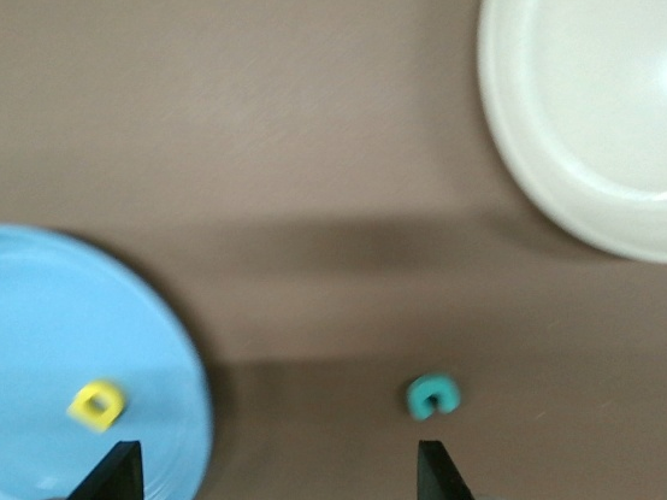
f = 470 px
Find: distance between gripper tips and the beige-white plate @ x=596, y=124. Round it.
roughly 8 inches

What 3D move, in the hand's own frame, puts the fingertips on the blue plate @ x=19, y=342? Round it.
6 inches left, 1 inch up and 4 inches forward.

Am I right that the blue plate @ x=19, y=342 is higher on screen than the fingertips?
Yes.

